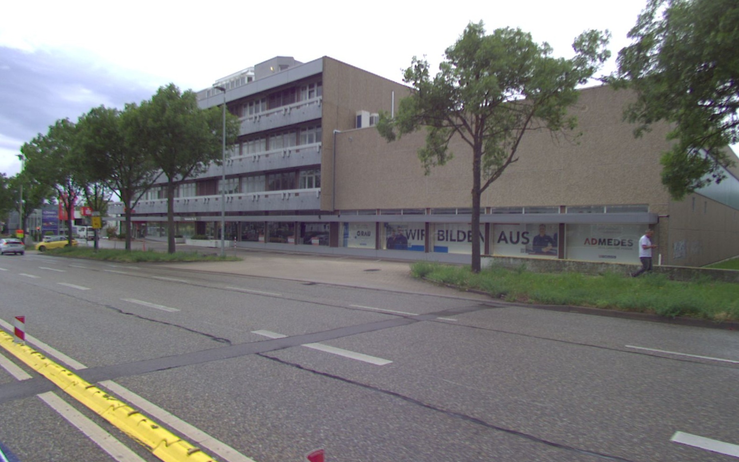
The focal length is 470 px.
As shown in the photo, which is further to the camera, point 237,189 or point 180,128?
point 237,189

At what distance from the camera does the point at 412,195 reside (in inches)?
1373

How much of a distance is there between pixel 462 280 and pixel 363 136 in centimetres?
2616

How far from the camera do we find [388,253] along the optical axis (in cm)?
3659

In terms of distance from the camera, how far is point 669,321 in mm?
9239

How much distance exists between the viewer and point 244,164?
159 feet

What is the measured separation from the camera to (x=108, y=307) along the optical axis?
10452mm

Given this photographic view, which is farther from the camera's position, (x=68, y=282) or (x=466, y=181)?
(x=466, y=181)

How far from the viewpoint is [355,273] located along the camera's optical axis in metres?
20.1

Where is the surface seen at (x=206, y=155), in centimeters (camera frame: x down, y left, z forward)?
(-465, 1027, 2958)

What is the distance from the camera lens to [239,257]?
1288 inches

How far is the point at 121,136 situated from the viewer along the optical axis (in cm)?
2887

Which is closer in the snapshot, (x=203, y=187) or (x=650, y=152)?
(x=650, y=152)

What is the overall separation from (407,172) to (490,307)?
919 inches

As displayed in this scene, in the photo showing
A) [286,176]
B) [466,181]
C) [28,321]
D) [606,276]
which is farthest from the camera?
[286,176]

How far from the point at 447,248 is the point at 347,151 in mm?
12264

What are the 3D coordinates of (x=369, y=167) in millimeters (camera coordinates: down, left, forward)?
(-4989, 15, 37928)

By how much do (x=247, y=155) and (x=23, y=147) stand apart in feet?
64.6

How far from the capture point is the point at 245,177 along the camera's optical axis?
5063cm

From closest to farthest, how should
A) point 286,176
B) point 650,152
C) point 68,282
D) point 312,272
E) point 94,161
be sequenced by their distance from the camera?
point 68,282
point 312,272
point 650,152
point 94,161
point 286,176

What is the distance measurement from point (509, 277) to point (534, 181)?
1661 cm

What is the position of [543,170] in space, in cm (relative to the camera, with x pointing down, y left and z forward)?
(-354, -1050, 2808)

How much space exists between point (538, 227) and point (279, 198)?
2625 cm
